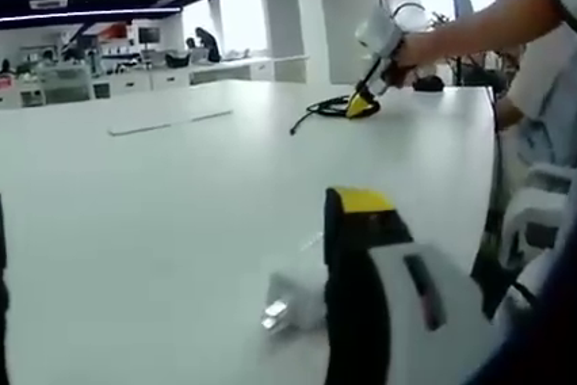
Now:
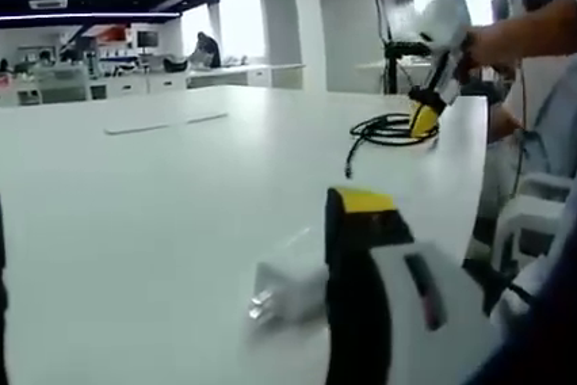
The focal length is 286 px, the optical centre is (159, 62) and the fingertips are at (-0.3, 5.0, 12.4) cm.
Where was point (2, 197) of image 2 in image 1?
[3, 197]
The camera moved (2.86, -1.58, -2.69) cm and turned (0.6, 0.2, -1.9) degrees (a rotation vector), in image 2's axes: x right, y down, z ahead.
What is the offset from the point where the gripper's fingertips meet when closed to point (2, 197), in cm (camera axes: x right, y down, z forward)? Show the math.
In image 1: (3, 197)
Lens distortion: too large to triangulate
Depth by eye ≈ 26.3 cm
Right of the camera ≈ -18.0 cm
Down from the camera ≈ 15.4 cm
From the fingertips = (right, down, depth) − fingertips = (-18.0, 15.4, 26.3) − (-0.3, 5.0, 12.4) = (-17.7, 10.4, 13.9) cm
Would closing now pinch that exact spot? no
